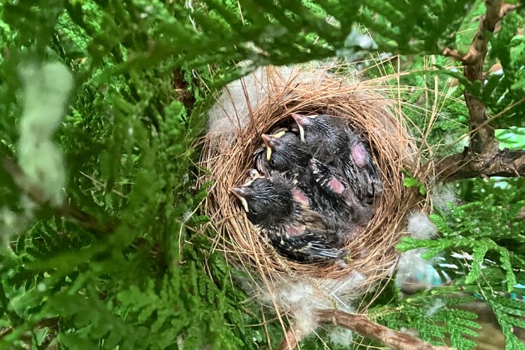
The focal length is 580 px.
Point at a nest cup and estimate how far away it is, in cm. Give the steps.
Pixel: (274, 111)
Endpoints: (216, 104), (405, 228)
Size in pixels = √((405 − 216)² + (228 − 104)²) = 226 px
Actual size ≈ 9.0 cm
Depth = focal length × actual size ÷ size in pixels = 580 × 9.0 ÷ 226 = 23.1 cm
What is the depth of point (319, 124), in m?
0.238
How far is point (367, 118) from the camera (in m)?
0.242
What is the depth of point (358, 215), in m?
0.234
